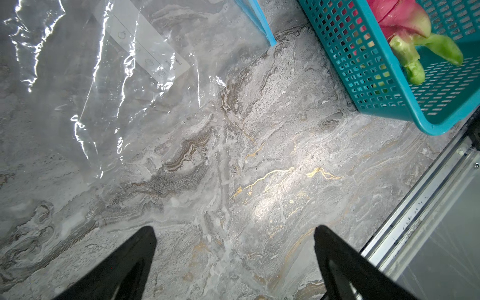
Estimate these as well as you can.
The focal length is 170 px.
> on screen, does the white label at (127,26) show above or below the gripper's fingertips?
Above.
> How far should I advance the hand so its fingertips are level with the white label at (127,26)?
22 cm.
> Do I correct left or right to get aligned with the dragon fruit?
Right.
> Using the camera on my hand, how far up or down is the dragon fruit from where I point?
Up: 13 cm.
